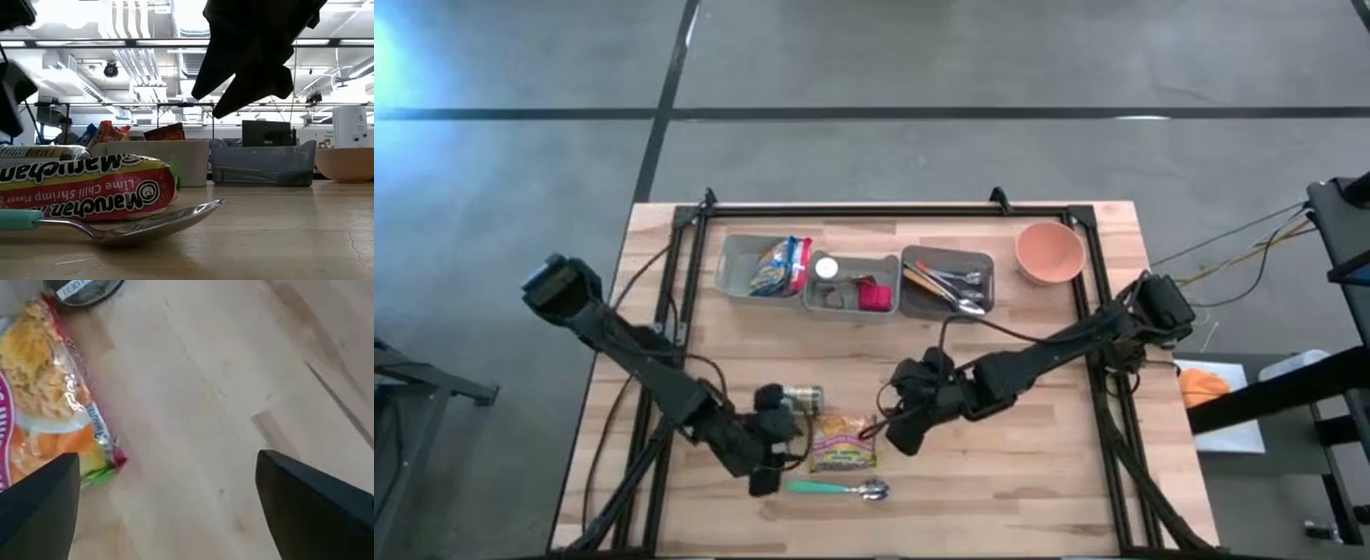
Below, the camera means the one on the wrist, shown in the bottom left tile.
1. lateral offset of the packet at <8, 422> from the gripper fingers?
I'd say 7.6 centimeters to the left.
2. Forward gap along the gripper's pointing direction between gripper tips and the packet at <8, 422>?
7.7 centimeters or so.
